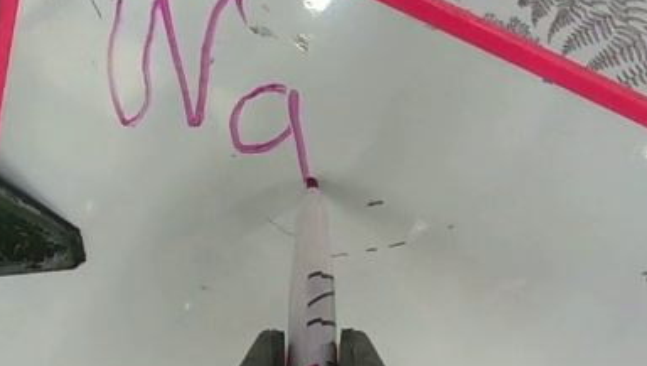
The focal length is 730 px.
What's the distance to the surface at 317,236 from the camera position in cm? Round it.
17 cm
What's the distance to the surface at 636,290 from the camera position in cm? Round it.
19 cm
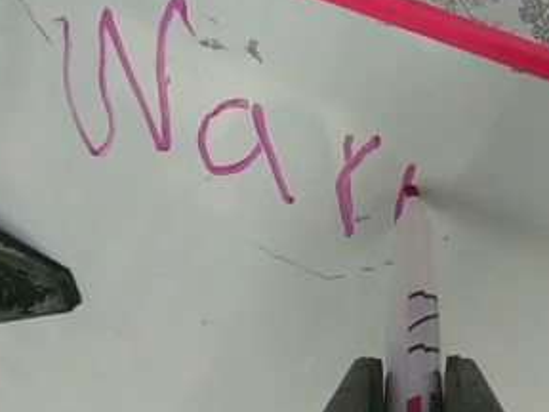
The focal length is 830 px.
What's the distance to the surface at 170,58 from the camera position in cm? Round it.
20 cm
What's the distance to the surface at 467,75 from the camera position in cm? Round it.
18 cm
